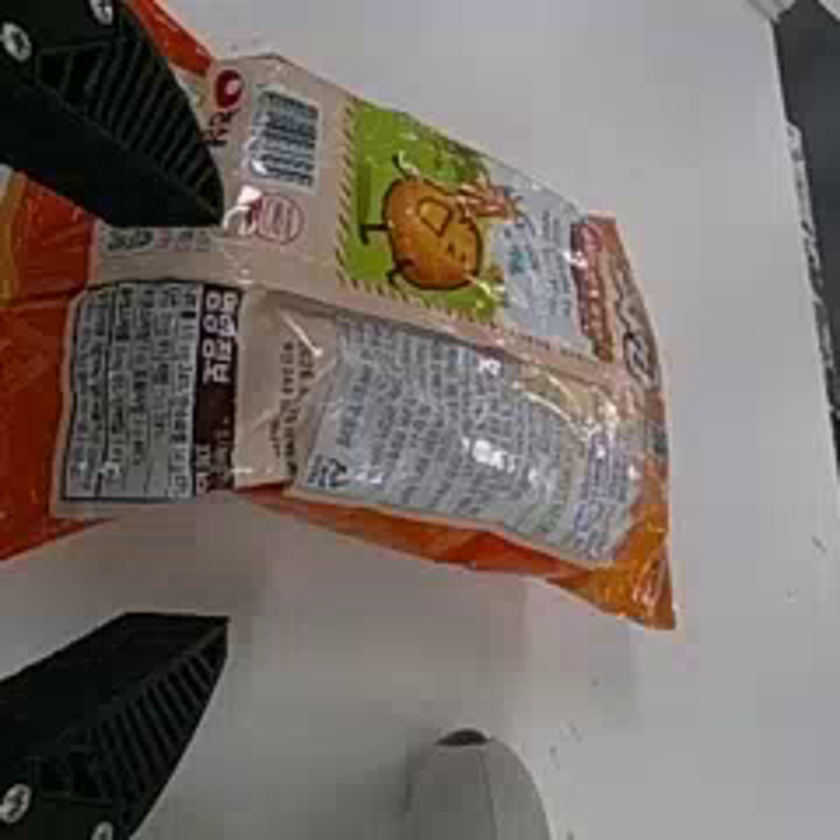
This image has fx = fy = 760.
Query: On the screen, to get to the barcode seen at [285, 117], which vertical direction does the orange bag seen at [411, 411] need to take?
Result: up
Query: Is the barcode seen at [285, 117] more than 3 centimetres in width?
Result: No.
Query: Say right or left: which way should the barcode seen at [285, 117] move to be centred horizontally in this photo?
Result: right
